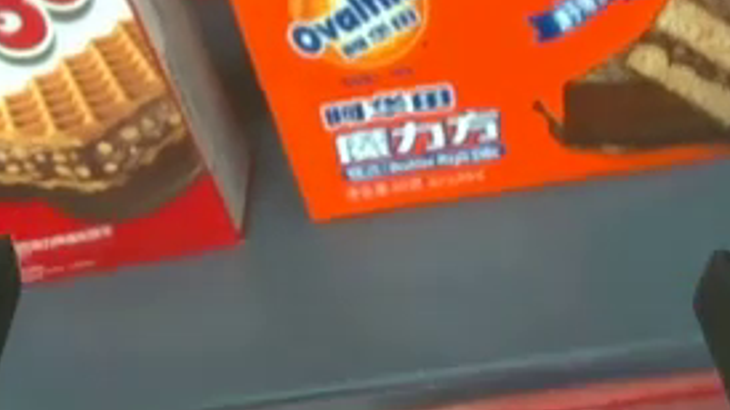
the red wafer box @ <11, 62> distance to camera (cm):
23
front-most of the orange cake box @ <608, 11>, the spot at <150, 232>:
orange cake box @ <608, 11>
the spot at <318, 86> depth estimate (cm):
25
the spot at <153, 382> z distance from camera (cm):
25
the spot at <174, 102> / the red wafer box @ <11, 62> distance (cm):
4
